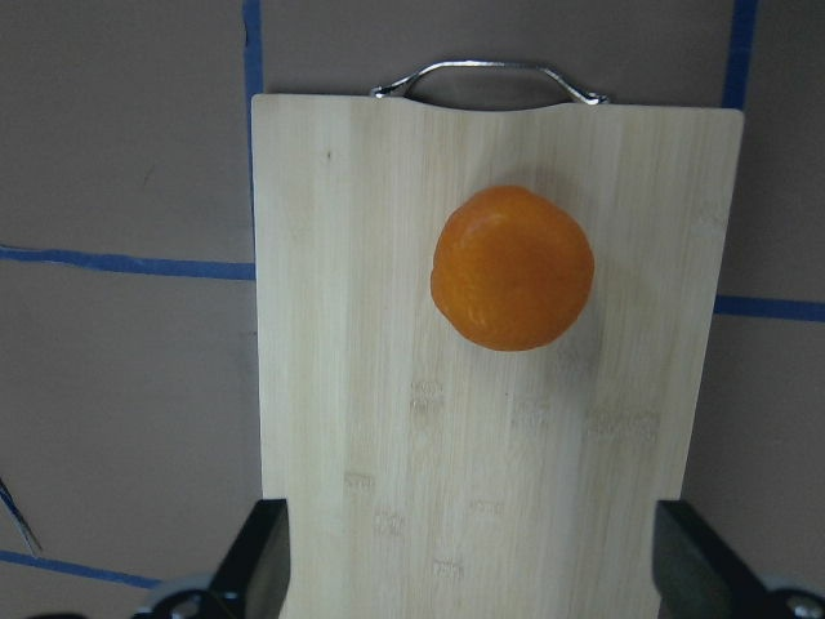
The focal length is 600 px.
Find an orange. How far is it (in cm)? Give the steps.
Location: (511, 280)
Edge pixels: (475, 343), (547, 200)
Apparent span = √((547 − 475)² + (343 − 200)²) = 160 px
True span ≈ 6.9 cm
Depth = focal length × true span / apparent span = 600 × 6.9 / 160 = 25.9 cm
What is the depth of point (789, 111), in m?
0.272
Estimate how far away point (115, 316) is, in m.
0.375
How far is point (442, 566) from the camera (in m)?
0.365
